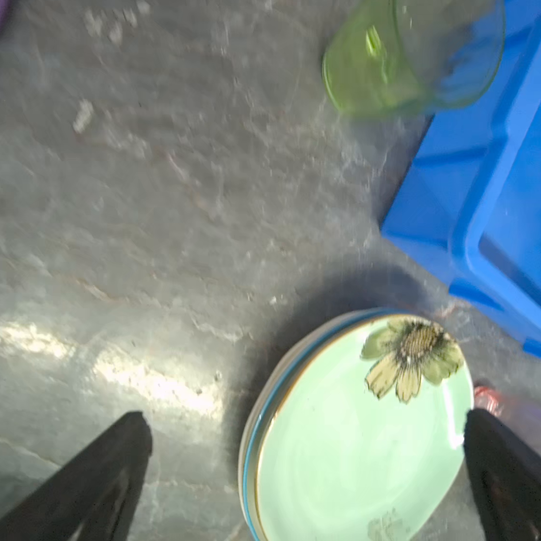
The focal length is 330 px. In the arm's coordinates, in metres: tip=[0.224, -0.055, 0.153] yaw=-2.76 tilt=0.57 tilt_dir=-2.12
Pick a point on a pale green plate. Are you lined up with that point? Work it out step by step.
Pale green plate: at (359, 459)
Spot straight below the gripper: (196, 297)
Gap right in the image ≈ 0.124 m
Gap up in the image ≈ -0.144 m
Image right, in the arm's axes = (cos(yaw), sin(yaw)) = (cos(-2.76), sin(-2.76)) = (-0.928, -0.372)
Image up, in the arm's axes = (-sin(yaw), cos(yaw)) = (0.372, -0.928)
Move = gap right * image right + gap up * image up = 0.124 * (-0.928, -0.372) + (-0.144) * (0.372, -0.928) = (-0.169, 0.088) m
Target = tip + move = (0.224, -0.055) + (-0.169, 0.088) = (0.055, 0.033) m
Distance to move = sqrt((-0.169)^2 + 0.088^2) = 0.191 m
Lined up (within 0.02 m)? 0.191 >= 0.02, so no
